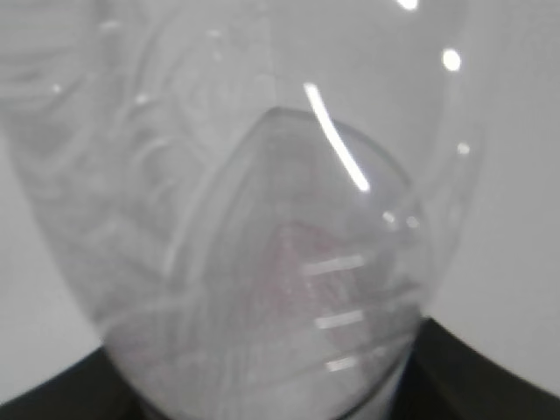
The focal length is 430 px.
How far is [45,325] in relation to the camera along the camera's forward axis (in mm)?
332

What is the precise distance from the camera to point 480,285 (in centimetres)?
31.1

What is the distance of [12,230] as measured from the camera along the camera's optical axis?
298 mm

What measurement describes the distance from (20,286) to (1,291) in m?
0.02

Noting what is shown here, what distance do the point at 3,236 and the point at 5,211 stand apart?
0.02m

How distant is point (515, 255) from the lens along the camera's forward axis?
31.4cm

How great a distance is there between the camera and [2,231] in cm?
28.9

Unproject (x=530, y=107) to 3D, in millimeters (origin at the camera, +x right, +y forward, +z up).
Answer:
(193, 337, 68)

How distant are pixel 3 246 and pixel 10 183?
4.3 cm

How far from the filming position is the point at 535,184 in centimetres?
32.4

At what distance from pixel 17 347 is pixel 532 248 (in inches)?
14.73

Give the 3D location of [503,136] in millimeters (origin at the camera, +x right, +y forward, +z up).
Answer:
(170, 332, 44)

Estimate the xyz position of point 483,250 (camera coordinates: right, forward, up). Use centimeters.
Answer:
(14.7, 31.6, -4.1)

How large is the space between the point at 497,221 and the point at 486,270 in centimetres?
3.7

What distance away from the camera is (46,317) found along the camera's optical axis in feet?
1.09

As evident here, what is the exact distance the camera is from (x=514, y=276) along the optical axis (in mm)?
311

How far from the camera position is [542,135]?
333 mm
